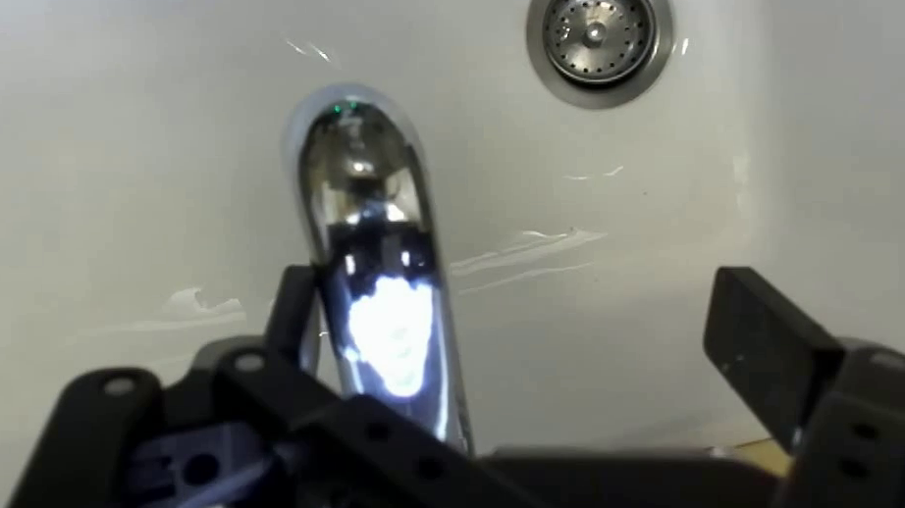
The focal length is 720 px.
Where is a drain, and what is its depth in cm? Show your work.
Pixel: (601, 18)
Edges: (526, 30), (671, 30)
Apparent span = 671 - 526 = 145 px
Physical span: about 10.8 cm
Depth = focal length * physical span / apparent span = 720 * 10.8 / 145 = 53.6 cm
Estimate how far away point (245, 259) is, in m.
0.509
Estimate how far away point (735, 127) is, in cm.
53.4
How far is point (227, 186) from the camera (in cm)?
50.3
